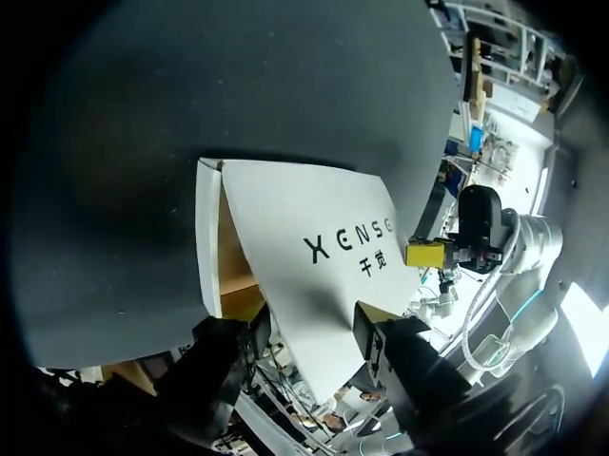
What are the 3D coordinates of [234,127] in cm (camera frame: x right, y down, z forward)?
(-5.7, -7.9, 12.4)

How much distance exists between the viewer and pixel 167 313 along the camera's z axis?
0.147 m

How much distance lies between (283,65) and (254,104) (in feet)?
0.144

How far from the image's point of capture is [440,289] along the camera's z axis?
1.229 meters

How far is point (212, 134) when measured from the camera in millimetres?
115

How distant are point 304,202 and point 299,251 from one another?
0.035 meters

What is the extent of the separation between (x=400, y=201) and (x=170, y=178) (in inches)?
16.94

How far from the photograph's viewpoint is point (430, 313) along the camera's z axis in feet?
3.859

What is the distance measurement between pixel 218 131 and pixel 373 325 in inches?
6.05

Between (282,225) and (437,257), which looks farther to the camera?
(437,257)

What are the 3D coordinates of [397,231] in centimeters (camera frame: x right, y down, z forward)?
(10.6, -0.5, 23.8)

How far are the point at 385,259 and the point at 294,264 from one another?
0.384 ft

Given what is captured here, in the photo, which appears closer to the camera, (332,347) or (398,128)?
(332,347)

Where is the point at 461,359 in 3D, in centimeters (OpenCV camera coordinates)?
(320.9, 269.2, 278.4)

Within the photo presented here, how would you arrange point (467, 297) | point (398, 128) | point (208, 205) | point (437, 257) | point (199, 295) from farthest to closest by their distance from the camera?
point (467, 297)
point (398, 128)
point (437, 257)
point (199, 295)
point (208, 205)

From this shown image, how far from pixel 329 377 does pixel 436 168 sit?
68.9cm

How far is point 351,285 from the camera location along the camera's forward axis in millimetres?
145

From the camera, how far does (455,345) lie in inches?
118.04

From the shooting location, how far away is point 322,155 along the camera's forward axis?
0.652ft

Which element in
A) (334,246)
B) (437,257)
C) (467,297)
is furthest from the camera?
(467,297)

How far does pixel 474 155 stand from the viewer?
2.749 metres

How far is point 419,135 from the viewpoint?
13.78 inches

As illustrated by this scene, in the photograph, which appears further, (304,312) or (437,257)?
(437,257)
